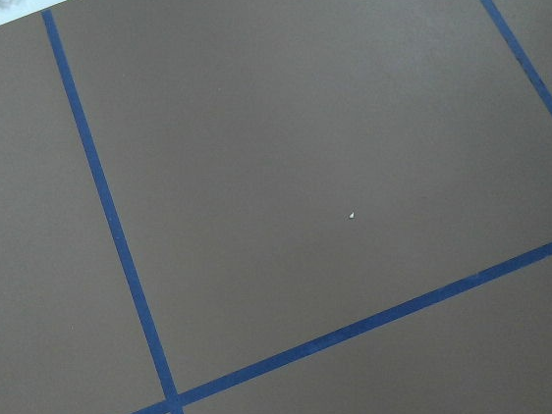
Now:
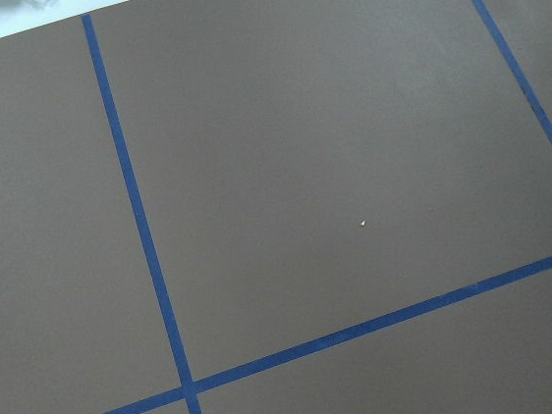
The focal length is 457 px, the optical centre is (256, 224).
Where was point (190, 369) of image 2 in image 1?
[173, 381]
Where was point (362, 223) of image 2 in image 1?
[351, 215]
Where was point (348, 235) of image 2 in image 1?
[336, 229]
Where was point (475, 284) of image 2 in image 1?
[476, 273]
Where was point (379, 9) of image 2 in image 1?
out of view
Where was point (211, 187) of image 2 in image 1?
[188, 186]
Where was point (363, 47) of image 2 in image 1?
[344, 25]
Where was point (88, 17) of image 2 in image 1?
[49, 12]
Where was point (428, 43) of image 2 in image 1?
[414, 16]
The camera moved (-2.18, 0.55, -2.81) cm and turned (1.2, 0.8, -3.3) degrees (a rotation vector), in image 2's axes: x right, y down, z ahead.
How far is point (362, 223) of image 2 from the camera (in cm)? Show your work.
In image 1: (351, 215)
Lens distortion: small
Without the rotation = (351, 215) rotated by (-1.2, -0.8, 3.3) degrees = (344, 230)
Shift in x = 344 - 362 = -18 px
Pixels from centre = 344 - 256 = 88 px
Depth = (focal length × move right - pixels from centre × move ahead) / shift = (457 × (-2.18) - 88 × (-2.81)) / (-18) = (-996.26 - (-247.28)) / (-18) = -748.98 / (-18) = 41.6 cm
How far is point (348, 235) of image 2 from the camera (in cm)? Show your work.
In image 1: (336, 229)
Lens distortion: small
Without the rotation = (336, 229) rotated by (-1.2, -0.8, 3.3) degrees = (329, 243)
Shift in x = 329 - 348 = -19 px
Pixels from centre = 329 - 256 = 73 px
Depth = (focal length × move right - pixels from centre × move ahead) / shift = (457 × (-2.18) - 73 × (-2.81)) / (-19) = (-996.26 - (-205.13)) / (-19) = -791.13 / (-19) = 41.6 cm
